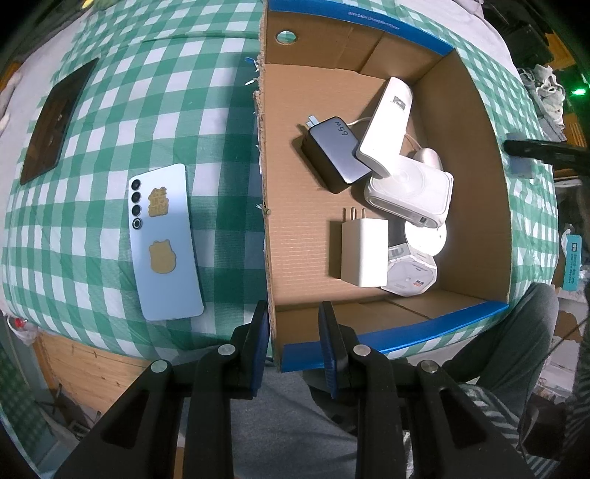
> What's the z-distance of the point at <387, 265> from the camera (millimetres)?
189 millimetres
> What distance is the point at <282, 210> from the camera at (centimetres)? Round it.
22 centimetres
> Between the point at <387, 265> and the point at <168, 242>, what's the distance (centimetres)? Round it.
21 centimetres
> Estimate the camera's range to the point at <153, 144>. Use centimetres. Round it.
20 centimetres
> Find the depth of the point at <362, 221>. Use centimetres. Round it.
19 centimetres
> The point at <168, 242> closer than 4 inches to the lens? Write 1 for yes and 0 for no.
0
